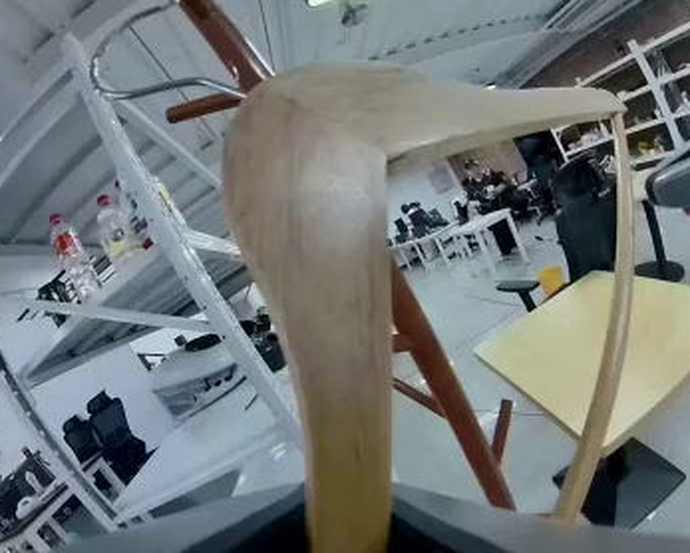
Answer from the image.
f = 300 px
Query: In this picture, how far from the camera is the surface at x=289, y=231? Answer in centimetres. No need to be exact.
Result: 8 cm.
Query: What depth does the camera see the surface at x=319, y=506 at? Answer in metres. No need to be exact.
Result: 0.07 m.
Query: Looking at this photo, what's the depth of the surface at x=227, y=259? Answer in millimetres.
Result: 857 mm.
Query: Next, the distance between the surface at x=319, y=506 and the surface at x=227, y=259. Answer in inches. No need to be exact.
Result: 34 in.
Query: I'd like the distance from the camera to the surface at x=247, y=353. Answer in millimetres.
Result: 494 mm.
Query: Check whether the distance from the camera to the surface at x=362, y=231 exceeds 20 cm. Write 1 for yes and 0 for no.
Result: 0
